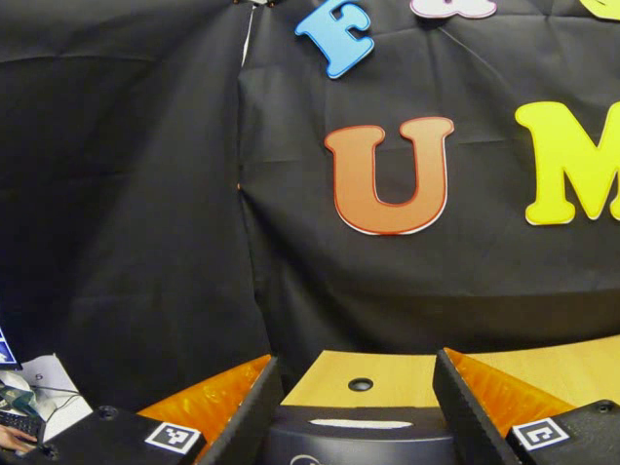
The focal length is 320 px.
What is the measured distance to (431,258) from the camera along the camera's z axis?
635mm

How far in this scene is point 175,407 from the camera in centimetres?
9.0

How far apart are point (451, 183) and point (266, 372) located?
24.25 inches

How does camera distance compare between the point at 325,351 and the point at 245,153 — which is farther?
the point at 245,153

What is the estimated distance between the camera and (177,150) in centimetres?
74.8

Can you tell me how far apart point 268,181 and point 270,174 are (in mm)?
22

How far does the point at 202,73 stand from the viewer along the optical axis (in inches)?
30.22

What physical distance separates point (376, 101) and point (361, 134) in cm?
10.5

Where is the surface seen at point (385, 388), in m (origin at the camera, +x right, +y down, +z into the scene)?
(0.140, 0.359, 0.542)

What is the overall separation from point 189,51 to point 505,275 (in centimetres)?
106.5

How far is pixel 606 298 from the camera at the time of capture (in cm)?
42.4

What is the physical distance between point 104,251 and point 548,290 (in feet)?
3.31

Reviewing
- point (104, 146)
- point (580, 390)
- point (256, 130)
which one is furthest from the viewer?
point (256, 130)

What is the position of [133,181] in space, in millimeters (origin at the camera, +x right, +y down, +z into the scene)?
(-445, -138, 677)

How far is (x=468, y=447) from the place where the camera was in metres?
0.07

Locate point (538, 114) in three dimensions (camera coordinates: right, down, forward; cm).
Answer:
(45.8, -28.3, 46.9)

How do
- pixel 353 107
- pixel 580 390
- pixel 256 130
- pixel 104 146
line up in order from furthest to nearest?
pixel 256 130 > pixel 353 107 > pixel 104 146 > pixel 580 390

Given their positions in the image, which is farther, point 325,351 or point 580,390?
point 325,351

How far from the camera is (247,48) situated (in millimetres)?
872

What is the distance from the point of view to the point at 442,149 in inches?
24.46

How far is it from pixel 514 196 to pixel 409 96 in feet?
1.19

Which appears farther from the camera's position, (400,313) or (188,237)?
(188,237)

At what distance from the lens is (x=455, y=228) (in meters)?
0.61
